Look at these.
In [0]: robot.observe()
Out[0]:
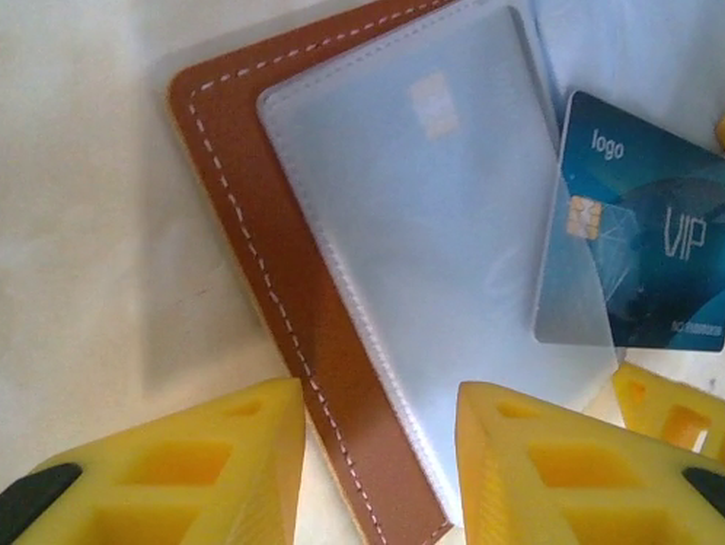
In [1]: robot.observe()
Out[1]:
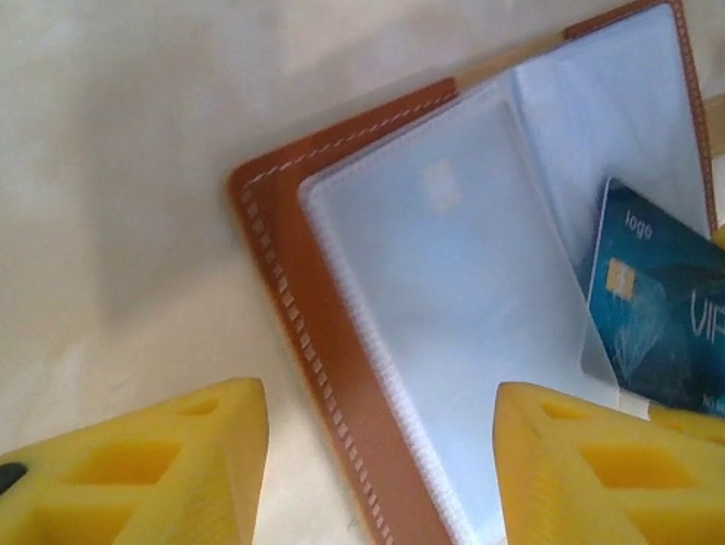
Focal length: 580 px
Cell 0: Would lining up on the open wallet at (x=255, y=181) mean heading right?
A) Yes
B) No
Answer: B
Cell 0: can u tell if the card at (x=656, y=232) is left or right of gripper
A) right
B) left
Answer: A
